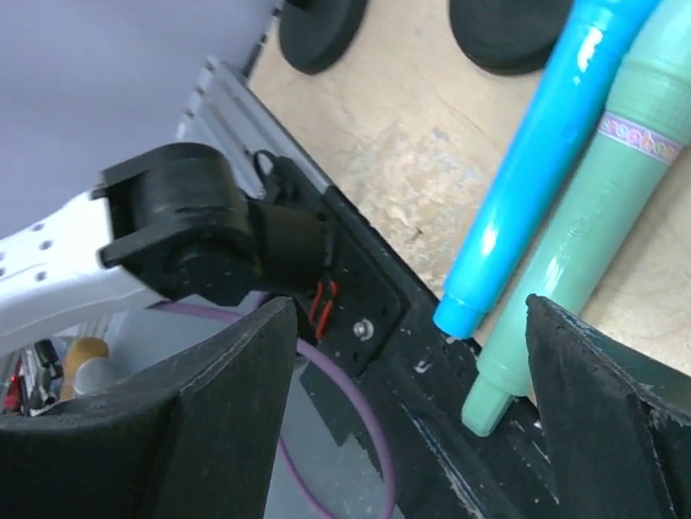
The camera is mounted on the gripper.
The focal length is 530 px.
Q1. Which side edge, left or right, could the green microphone reach only after the longer sideways trip?
1. right
2. left
A1. 2

Q2. Would a small rightward step of the gripper, as seen by the wrist camera, shrink its side-to-side gap to the green microphone?
1. yes
2. no
A2. 1

Q3. If you read the photo like a line of Hebrew text, does the round-based stand at (508, 16) come after or before the middle?
1. before
2. after
A3. 1

